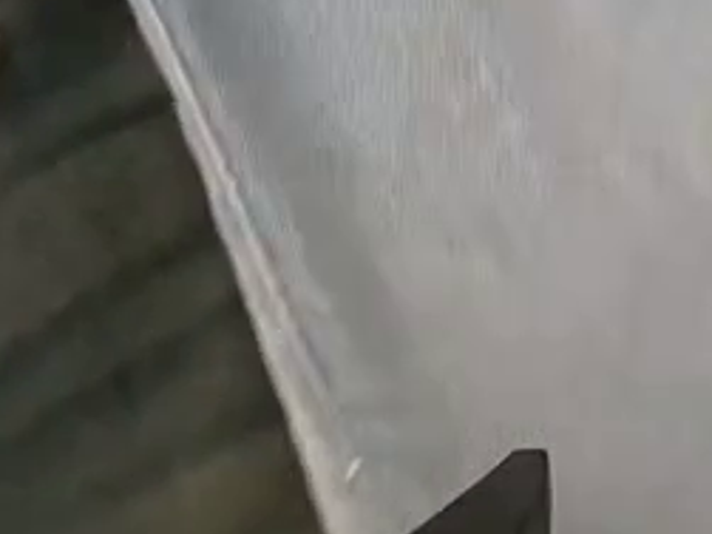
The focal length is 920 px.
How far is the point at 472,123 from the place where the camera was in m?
0.241

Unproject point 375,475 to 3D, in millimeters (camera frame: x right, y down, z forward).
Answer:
(5, 51, 227)

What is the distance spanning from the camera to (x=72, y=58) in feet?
0.892

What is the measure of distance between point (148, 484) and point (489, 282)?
3.87 inches

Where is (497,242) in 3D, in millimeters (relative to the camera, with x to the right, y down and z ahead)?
(36, -6, 232)

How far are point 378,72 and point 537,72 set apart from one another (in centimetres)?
4.2

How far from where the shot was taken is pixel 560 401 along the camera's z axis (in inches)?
8.66

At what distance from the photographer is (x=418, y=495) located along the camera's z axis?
8.83 inches

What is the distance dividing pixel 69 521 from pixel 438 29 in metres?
0.157

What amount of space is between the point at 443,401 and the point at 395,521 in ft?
0.103

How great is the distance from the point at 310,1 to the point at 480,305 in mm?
95

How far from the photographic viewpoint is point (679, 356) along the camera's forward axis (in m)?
0.211

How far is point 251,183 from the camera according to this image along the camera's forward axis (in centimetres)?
24.8

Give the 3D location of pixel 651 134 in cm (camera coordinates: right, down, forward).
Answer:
(7.3, -3.3, 22.3)

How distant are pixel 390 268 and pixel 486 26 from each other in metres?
0.069

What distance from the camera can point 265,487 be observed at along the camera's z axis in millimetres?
232

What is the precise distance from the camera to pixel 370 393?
0.758 feet

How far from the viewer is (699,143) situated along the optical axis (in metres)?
0.218
